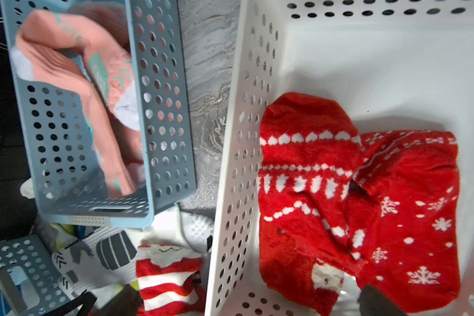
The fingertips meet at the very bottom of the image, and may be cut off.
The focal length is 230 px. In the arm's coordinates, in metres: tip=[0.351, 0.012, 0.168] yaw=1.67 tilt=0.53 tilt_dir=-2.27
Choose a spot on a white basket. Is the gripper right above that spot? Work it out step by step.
White basket: at (228, 148)
Where the gripper would land: (298, 227)
Gap right in the image ≈ -0.051 m
Gap up in the image ≈ 0.059 m
Image right, in the arm's axes = (cos(yaw), sin(yaw)) = (cos(1.67), sin(1.67)) = (-0.099, 0.995)
Image up, in the arm's axes = (-sin(yaw), cos(yaw)) = (-0.995, -0.099)
Move = gap right * image right + gap up * image up = -0.051 * (-0.099, 0.995) + 0.059 * (-0.995, -0.099) = (-0.054, -0.057) m
Goal = tip + move = (0.351, 0.012) + (-0.054, -0.057) = (0.297, -0.045) m
Distance to move = sqrt((-0.054)^2 + (-0.057)^2) = 0.079 m
Lined up (within 0.02 m)? 0.079 >= 0.02, so no
